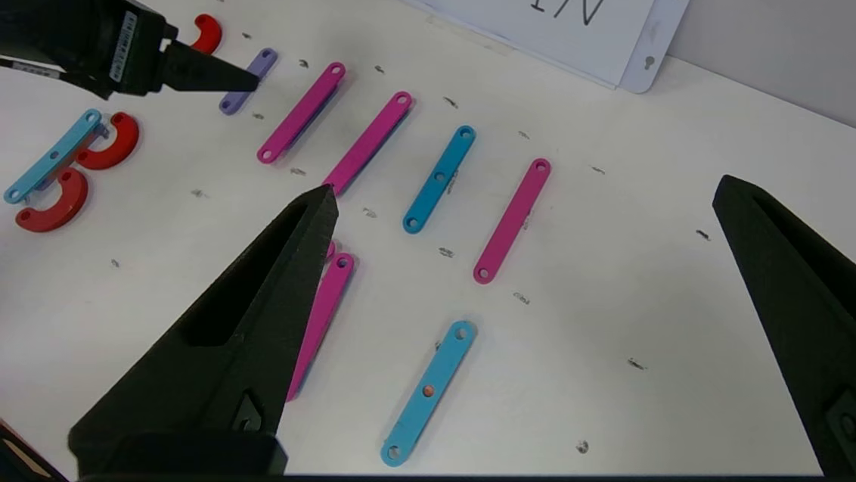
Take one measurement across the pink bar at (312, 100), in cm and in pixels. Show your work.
True size: about 12.9 cm
Edges: (262, 162), (342, 64)
Size in the image = sqrt((342 - 262)^2 + (162 - 64)^2) = 127 px
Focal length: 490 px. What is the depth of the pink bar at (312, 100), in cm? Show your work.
Distance from the camera = focal length * true size / size in the image = 490 * 12.9 / 127 = 49.8 cm
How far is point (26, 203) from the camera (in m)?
0.49
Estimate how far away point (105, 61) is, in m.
0.33
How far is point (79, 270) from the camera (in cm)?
45.5
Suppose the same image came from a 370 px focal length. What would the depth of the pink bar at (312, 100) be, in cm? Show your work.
Distance from the camera = focal length * true size / size in the image = 370 * 12.9 / 127 = 37.6 cm
